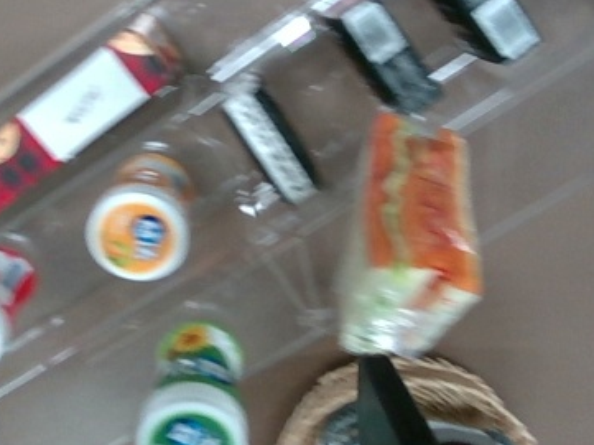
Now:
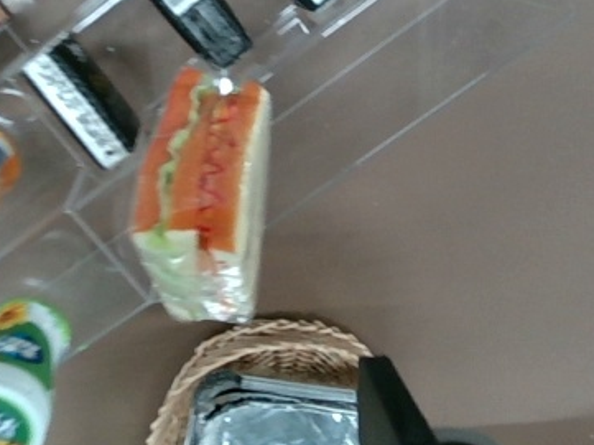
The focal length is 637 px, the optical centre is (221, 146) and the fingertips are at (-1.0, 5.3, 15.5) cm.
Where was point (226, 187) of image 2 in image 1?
[449, 229]
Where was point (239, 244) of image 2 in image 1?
[473, 285]
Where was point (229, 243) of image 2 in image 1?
[466, 283]
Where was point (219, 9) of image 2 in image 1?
[417, 59]
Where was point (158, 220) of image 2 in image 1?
[393, 257]
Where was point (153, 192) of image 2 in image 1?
[381, 230]
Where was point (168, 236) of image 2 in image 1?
[406, 273]
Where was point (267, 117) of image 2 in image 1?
[469, 164]
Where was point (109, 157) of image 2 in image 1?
[296, 192]
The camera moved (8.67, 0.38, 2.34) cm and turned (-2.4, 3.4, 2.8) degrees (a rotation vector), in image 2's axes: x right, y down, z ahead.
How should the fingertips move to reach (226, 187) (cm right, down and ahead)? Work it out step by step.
Same point in image 1: (449, 229)
Lens distortion: small
Without the rotation = (449, 229) rotated by (2.4, -3.4, -2.8) degrees = (409, 191)
Shift in x = 409 - 226 = 183 px
Pixels from centre = 409 - 221 = 188 px
Depth = (focal length · move right - pixels from centre · move ahead) / shift = (637 · 8.67 - 188 · 2.34) / 183 = (5522.79 - 439.92) / 183 = 5082.87 / 183 = 27.8 cm
Right of the camera = (x - centre x) · depth / focal length = (226 - 221) · 27.8 / 637 = 0.2 cm
Down from the camera = (y - centre y) · depth / focal length = (187 - 146) · 27.8 / 637 = 1.8 cm
From the fingertips = (right, down, depth) - fingertips = (0.2, 1.8, 27.8) - (-1.0, 5.3, 15.5) = (1.2, -3.5, 12.3) cm
If I closed now, would that point be between the fingertips? no
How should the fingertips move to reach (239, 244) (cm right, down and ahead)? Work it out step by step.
Same point in image 1: (473, 285)
Lens distortion: small
Without the rotation = (473, 285) rotated by (2.4, -3.4, -2.8) degrees = (434, 243)
Shift in x = 434 - 239 = 195 px
Pixels from centre = 434 - 221 = 213 px
Depth = (focal length · move right - pixels from centre · move ahead) / shift = (637 · 8.67 - 213 · 2.34) / 195 = (5522.79 - 498.42) / 195 = 5024.37 / 195 = 25.8 cm
Right of the camera = (x - centre x) · depth / focal length = (239 - 221) · 25.8 / 637 = 0.7 cm
Down from the camera = (y - centre y) · depth / focal length = (244 - 146) · 25.8 / 637 = 4.0 cm
From the fingertips = (right, down, depth) - fingertips = (0.7, 4.0, 25.8) - (-1.0, 5.3, 15.5) = (1.7, -1.3, 10.3) cm
If I closed now, would that point be between the fingertips? no
